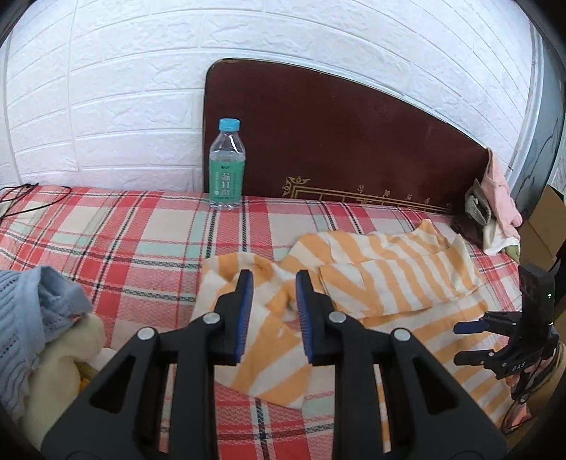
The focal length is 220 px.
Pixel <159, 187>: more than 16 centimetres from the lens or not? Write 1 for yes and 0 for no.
1
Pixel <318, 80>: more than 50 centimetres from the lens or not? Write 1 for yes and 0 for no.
0
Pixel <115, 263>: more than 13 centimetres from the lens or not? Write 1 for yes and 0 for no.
1
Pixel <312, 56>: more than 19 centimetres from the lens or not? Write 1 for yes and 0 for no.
1
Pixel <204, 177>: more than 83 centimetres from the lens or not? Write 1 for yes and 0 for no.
0
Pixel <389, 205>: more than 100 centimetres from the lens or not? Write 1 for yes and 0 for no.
0
